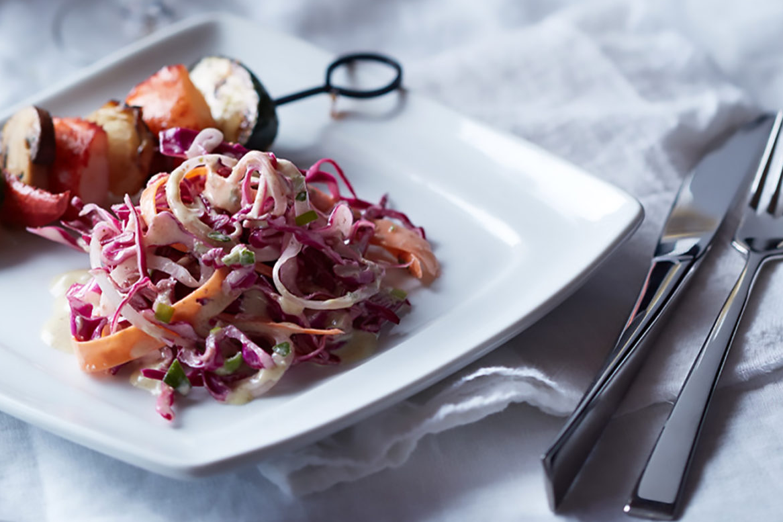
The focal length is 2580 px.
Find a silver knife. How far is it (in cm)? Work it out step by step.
Pixel: (657, 295)
Opposite edges: (550, 501), (767, 112)
Apparent span = sqrt((767 - 550)^2 + (501 - 112)^2) = 445 px
True span ≈ 13.5 cm
Depth = focal length * true span / apparent span = 2580 * 13.5 / 445 = 78.3 cm
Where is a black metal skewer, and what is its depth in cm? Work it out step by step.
Pixel: (349, 92)
Opposite edges: (273, 99), (402, 66)
Apparent span = sqrt((402 - 273)^2 + (99 - 66)^2) = 133 px
True span ≈ 4.4 cm
Depth = focal length * true span / apparent span = 2580 * 4.4 / 133 = 85.4 cm
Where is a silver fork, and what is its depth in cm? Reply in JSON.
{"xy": [760, 246], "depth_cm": 79.2}
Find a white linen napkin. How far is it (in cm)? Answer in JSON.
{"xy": [647, 150], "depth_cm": 84.3}
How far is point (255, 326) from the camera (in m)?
0.729
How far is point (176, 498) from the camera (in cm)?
71.3
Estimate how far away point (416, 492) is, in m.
0.713
